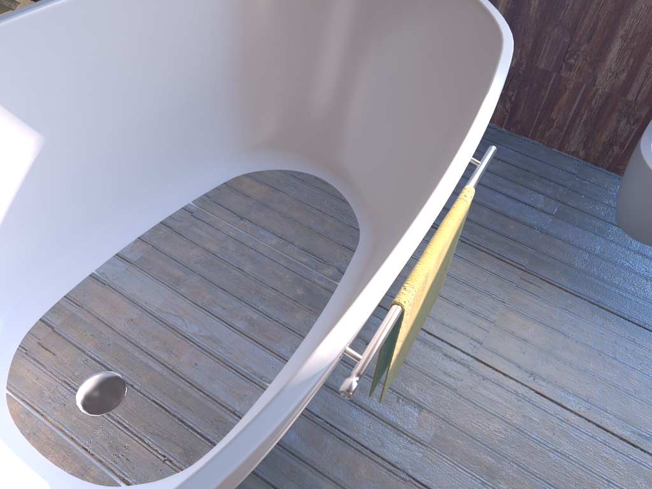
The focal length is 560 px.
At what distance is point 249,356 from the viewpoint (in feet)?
5.01

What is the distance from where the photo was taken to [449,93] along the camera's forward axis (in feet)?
5.50

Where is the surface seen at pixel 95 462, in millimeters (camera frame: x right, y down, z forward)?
(-539, 510, 1320)

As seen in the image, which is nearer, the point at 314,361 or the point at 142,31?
the point at 314,361

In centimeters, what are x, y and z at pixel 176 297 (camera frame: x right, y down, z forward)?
(-43, 15, 164)

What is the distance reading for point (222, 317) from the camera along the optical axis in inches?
63.2

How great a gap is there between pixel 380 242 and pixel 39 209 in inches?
39.0

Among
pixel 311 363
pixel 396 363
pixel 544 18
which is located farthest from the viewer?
pixel 544 18

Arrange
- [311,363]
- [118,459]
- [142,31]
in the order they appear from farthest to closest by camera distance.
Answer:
[142,31], [118,459], [311,363]

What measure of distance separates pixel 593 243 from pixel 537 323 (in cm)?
43

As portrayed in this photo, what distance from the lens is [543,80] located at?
6.88ft

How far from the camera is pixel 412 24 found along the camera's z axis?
1.80 metres

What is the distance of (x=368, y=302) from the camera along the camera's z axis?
0.86 meters

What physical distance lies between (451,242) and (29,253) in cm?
116

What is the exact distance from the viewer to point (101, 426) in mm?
1374

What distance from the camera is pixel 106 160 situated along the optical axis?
5.59 ft

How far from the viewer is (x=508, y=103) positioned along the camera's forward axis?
2233 millimetres

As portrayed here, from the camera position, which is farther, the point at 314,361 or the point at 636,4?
the point at 636,4

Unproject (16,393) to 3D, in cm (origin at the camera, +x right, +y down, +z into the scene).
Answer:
(-78, 37, 142)

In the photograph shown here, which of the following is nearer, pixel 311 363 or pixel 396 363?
pixel 311 363

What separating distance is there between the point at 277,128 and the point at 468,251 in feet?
2.65

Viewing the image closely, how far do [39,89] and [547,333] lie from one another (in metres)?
1.55

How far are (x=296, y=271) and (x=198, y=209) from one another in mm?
421
